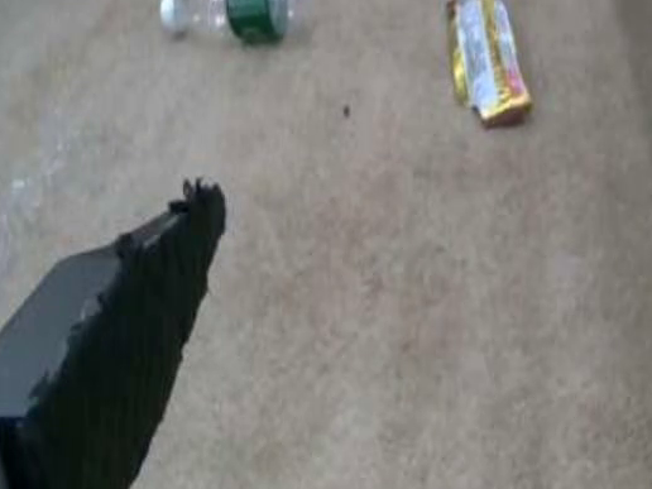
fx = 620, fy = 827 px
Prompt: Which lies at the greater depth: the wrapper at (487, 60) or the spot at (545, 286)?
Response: the wrapper at (487, 60)

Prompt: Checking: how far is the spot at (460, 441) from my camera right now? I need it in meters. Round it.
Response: approximately 0.42 m

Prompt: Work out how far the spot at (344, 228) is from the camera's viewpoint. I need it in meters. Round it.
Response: approximately 0.56 m

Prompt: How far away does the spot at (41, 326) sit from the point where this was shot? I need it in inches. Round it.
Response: approximately 3 in

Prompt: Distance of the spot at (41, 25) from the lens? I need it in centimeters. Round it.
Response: approximately 88 cm

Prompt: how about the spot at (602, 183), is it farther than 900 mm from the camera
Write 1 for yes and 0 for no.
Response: 0

